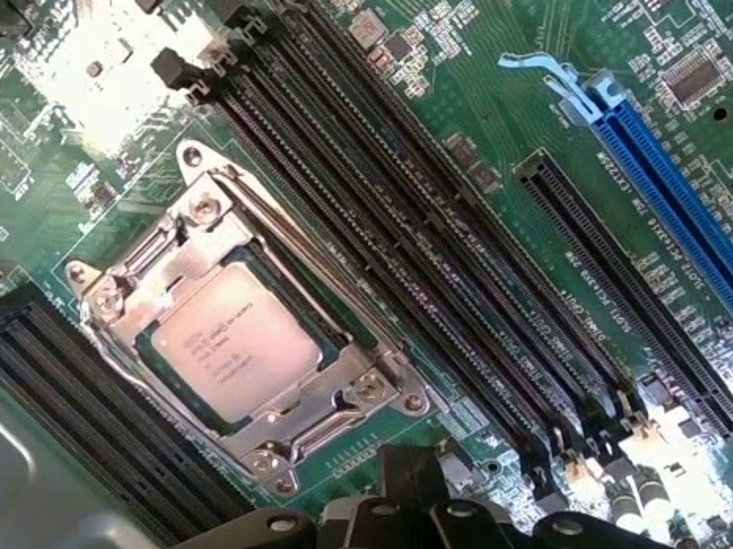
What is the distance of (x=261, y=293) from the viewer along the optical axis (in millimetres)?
172

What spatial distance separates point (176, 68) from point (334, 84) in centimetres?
3.8

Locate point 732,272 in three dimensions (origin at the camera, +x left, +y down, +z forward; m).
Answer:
(-0.085, 0.000, 0.145)

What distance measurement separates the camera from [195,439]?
0.205 meters

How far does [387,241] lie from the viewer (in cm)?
16.2

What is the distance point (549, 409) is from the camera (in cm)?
17.1

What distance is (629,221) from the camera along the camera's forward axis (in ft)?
0.509

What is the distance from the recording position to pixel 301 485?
7.94 inches

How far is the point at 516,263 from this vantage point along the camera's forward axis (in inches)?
6.33

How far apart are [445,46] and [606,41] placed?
0.119 ft

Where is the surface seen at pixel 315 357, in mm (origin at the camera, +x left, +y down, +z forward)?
(15, 24, 176)

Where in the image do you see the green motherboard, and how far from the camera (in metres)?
[482,62], 0.148 metres

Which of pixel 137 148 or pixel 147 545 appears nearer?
pixel 137 148

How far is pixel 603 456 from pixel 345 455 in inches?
3.00

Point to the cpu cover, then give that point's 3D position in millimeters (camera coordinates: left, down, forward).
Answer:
(129, 309), at (70, 10, 182)

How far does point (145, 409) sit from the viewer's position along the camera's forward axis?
200 millimetres

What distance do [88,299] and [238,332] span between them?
49 mm

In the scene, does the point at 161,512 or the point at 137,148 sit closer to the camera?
the point at 137,148
